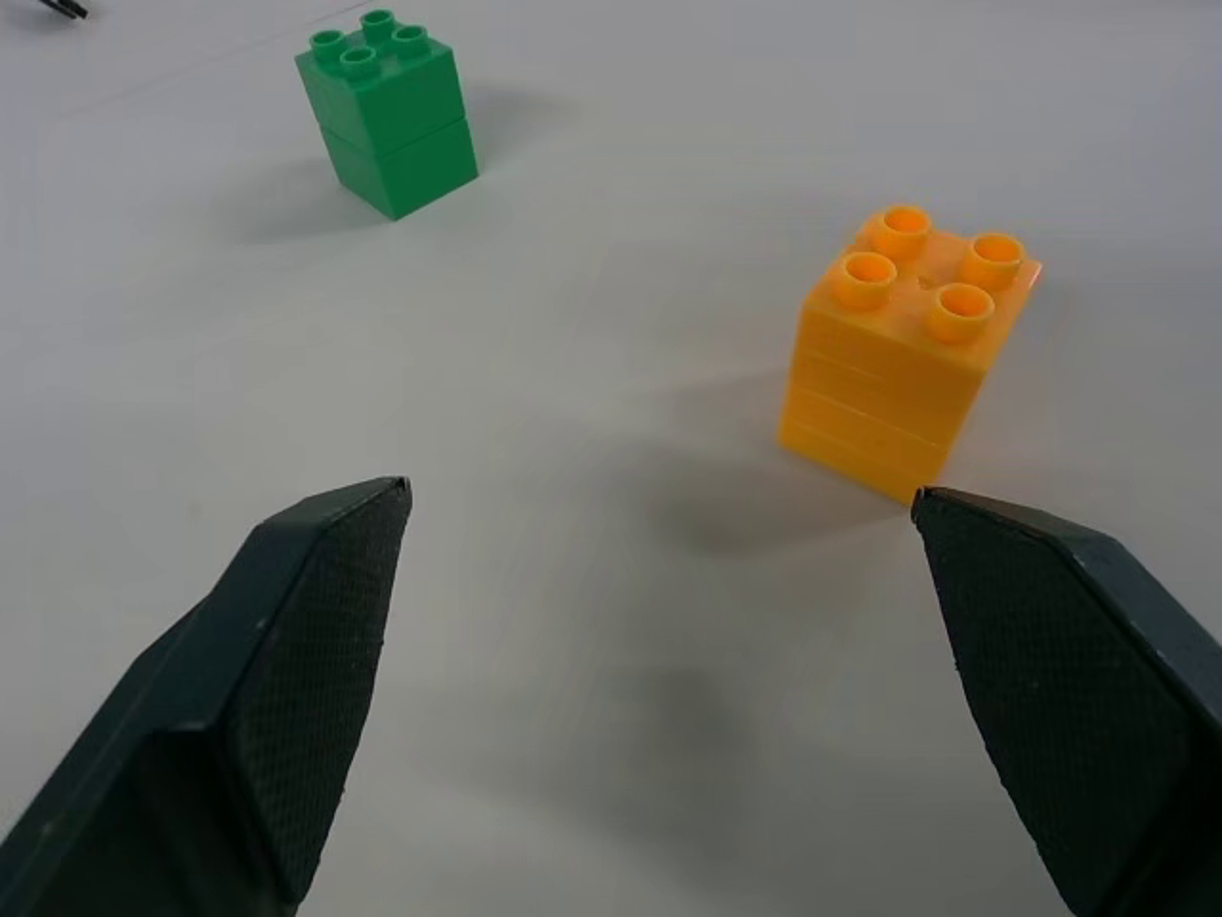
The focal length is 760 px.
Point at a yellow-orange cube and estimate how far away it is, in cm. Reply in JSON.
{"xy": [909, 348], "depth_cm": 13.4}
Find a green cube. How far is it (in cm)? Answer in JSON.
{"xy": [388, 117], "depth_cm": 21.3}
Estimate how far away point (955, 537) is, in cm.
9.2
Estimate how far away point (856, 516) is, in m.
0.15
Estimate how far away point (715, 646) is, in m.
0.14
